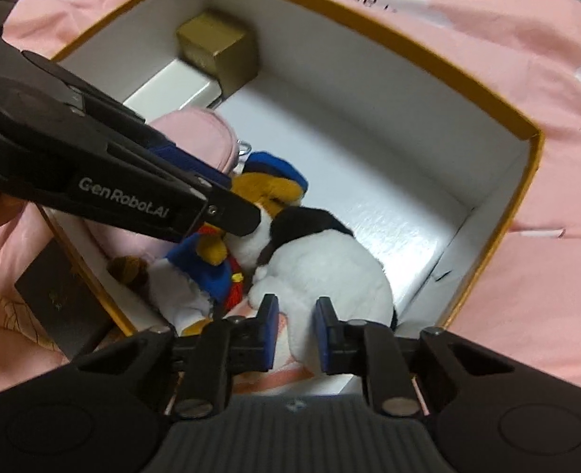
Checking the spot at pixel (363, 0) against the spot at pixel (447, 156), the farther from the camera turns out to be the spot at pixel (363, 0).
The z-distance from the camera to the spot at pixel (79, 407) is 0.051 m.
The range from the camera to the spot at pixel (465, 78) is 0.175 m.
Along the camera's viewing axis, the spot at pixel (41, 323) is 0.198 m out.
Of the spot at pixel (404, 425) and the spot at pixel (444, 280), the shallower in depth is the spot at pixel (404, 425).
